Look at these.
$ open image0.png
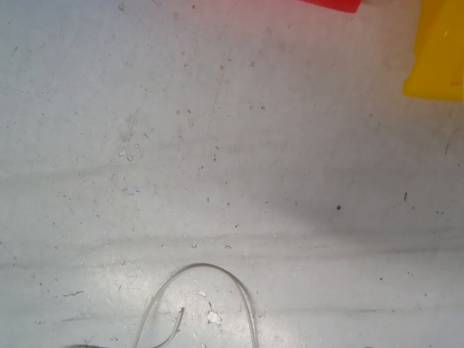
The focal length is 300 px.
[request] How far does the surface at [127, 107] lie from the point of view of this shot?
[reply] around 7.4 inches
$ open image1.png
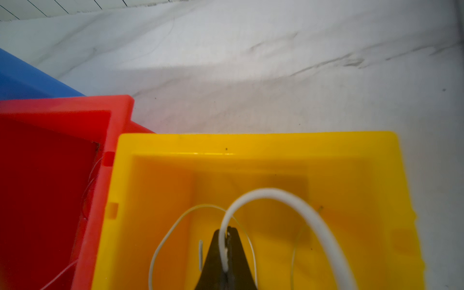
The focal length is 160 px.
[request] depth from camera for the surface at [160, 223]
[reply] around 4.0 inches
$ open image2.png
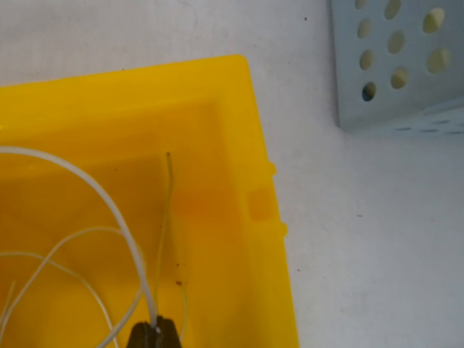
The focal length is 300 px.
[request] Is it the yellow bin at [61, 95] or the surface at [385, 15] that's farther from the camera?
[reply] the surface at [385, 15]
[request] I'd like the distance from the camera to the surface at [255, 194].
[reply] around 2.9 inches
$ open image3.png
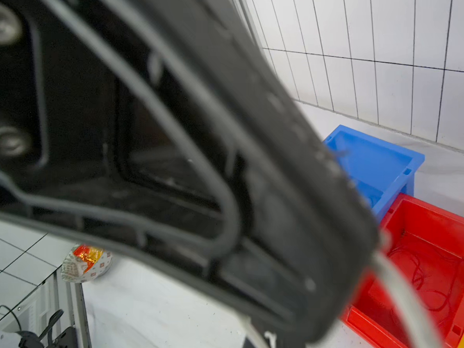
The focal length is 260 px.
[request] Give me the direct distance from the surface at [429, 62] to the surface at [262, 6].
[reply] around 17.4 inches
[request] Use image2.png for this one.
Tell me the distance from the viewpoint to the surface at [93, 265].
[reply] around 4.9 inches
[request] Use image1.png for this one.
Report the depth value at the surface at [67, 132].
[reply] around 5.6 inches
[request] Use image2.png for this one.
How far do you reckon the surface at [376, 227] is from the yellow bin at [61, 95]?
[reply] around 6.9 inches
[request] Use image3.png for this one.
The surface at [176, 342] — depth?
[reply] around 18.3 inches
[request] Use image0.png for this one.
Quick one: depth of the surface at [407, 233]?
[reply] around 6.2 inches
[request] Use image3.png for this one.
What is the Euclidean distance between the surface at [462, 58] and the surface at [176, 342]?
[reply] around 24.8 inches
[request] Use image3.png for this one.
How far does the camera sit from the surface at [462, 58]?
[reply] around 13.8 inches
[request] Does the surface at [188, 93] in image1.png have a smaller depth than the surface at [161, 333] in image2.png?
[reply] no
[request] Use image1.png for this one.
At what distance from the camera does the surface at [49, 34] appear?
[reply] around 10.3 inches
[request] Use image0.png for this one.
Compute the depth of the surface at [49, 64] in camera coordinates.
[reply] around 7.7 inches
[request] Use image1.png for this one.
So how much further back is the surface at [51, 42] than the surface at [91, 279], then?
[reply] around 7.3 inches
